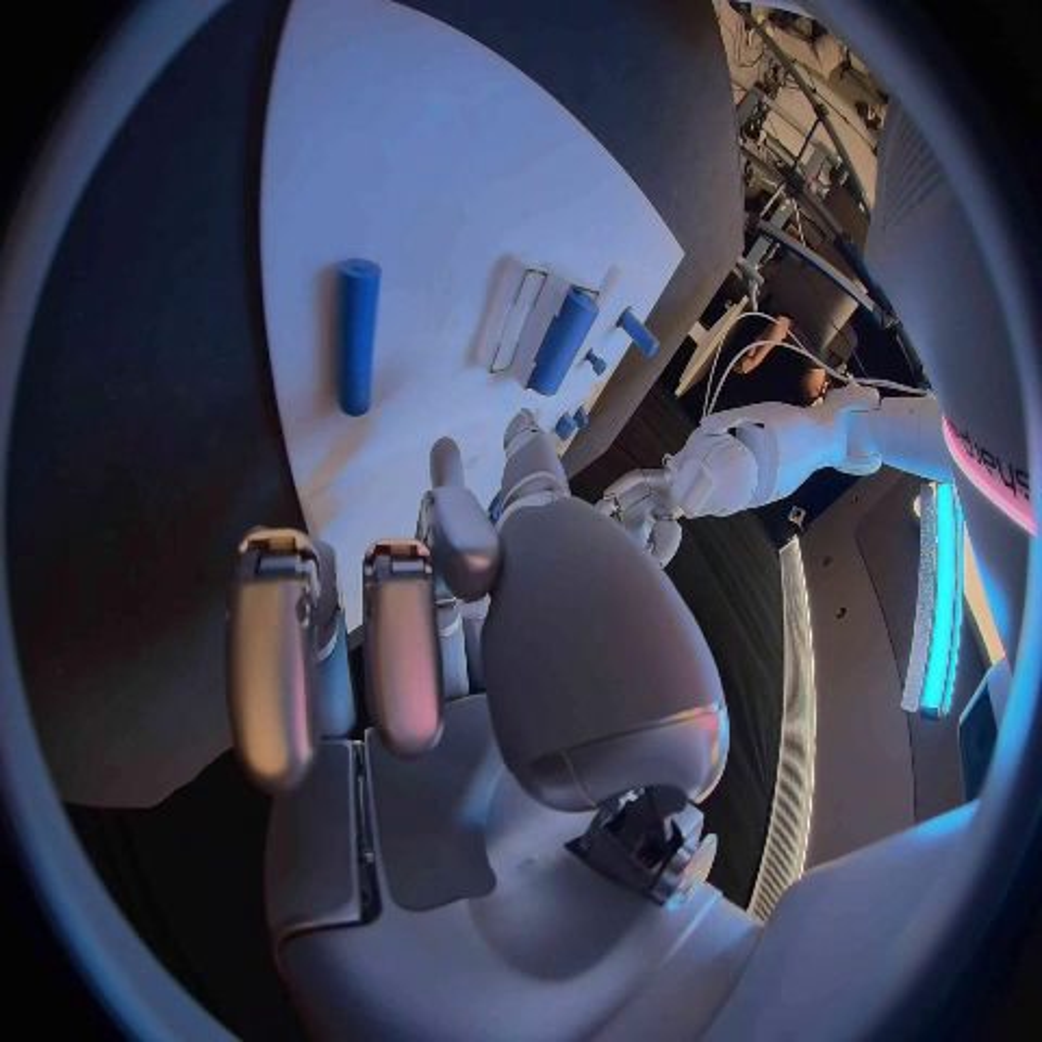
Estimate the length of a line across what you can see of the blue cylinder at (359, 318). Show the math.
Physical span ~ 4.8 cm
Opposite edges: (359, 259), (359, 415)
Apparent span = 415 - 259 = 156 px
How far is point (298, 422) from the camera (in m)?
0.102
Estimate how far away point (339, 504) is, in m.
0.157
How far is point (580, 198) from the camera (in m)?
0.120
